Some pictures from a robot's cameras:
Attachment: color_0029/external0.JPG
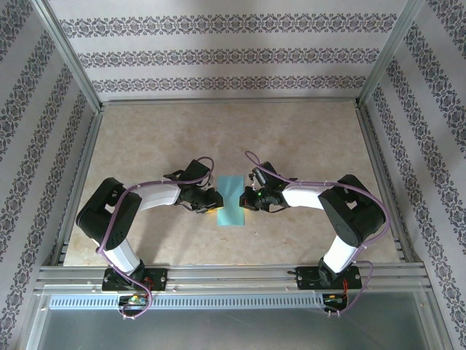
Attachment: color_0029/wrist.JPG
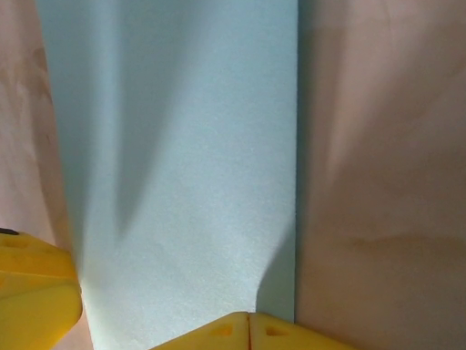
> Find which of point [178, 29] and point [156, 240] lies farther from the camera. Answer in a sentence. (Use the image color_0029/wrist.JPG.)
Measured from the camera, the farther of point [178, 29] and point [156, 240] is point [156, 240].
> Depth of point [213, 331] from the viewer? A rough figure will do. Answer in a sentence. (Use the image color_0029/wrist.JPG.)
Seen from the camera, point [213, 331] lies at a depth of 0.08 m.
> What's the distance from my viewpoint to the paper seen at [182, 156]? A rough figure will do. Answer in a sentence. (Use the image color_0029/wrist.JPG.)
Relative to the camera, the paper seen at [182, 156] sits at a depth of 0.09 m.
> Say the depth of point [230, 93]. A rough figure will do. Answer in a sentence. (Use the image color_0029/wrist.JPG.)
As far as I can tell, point [230, 93] is 0.08 m from the camera.
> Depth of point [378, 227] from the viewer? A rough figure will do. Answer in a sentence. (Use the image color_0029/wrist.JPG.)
The depth at point [378, 227] is 0.06 m.
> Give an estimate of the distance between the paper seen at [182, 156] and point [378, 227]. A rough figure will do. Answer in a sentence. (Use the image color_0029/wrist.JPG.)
Between the paper seen at [182, 156] and point [378, 227], the distance is 0.05 m.
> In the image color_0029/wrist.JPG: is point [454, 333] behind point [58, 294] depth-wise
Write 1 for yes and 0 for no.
0
